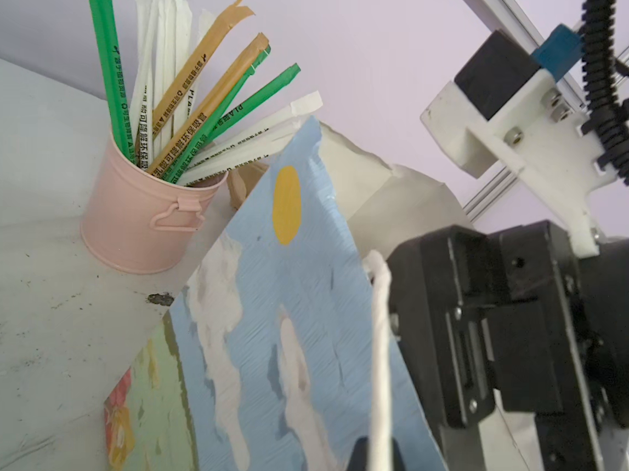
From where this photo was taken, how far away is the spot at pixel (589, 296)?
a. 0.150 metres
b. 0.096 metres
b. 0.096 metres
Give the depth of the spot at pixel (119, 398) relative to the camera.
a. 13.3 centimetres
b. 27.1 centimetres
b. 27.1 centimetres
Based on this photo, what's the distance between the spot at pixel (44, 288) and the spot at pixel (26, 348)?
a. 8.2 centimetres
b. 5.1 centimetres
b. 5.1 centimetres
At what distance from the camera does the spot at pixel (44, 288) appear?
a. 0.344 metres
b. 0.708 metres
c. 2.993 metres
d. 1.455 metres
a. 0.344 metres
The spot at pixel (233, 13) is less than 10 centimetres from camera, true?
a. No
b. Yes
a. No
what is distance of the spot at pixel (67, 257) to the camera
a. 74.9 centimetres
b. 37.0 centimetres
b. 37.0 centimetres
